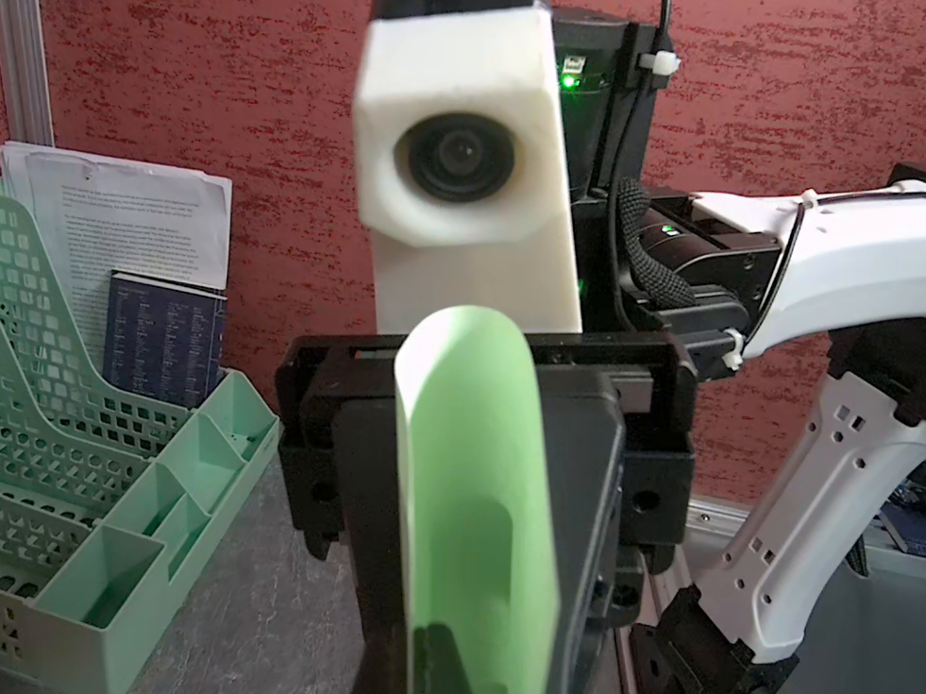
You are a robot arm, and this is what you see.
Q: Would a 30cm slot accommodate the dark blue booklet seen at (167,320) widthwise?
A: yep
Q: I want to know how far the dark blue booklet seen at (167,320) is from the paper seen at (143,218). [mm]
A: Roughly 108mm in a straight line.
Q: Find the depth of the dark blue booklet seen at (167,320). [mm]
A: I'd estimate 709mm.
